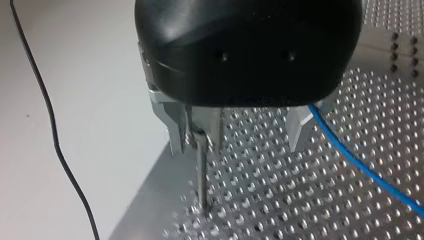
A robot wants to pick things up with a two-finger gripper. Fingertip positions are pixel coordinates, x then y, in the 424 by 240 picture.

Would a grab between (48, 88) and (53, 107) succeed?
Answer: No

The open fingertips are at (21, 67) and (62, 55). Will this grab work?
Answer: No

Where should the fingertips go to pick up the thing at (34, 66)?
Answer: [[36, 99], [62, 90]]

